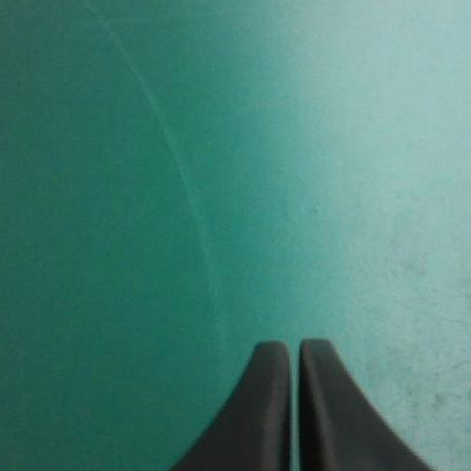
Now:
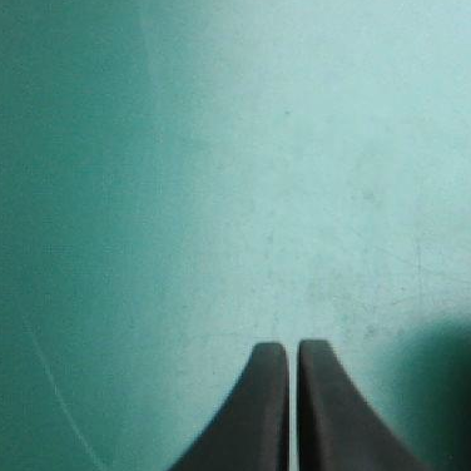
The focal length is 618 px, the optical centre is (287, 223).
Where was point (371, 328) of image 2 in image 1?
[438, 397]
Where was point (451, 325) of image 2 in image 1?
out of view
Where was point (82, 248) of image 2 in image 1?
[156, 377]
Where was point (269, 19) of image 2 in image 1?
[284, 132]
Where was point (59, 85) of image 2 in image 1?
[118, 241]
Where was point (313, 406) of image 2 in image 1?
on the gripper
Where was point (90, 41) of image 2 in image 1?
[138, 197]
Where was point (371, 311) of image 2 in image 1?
[435, 379]
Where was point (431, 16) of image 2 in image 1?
[436, 82]
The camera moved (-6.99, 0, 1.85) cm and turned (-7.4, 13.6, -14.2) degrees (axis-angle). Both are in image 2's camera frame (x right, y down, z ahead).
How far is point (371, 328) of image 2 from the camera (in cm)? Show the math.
Match in image 1: (438, 397)
Lens distortion: small
Without the rotation = (438, 397) rotated by (7.4, -13.6, 14.2) degrees = (253, 323)
Shift in x = 253 − 371 = -118 px
Pixels from centre = 253 − 287 = -34 px
Depth = (focal length × move right − pixels from centre × move ahead) ÷ shift = (618 × (-6.99) − (-34) × 1.85) ÷ (-118) = (-4319.82 − (-62.9)) ÷ (-118) = -4256.92 ÷ (-118) = 36.1 cm
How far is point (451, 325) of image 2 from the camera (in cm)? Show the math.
Match in image 1: out of view, so can't triangulate
Estimated depth ≈ 37.0 cm
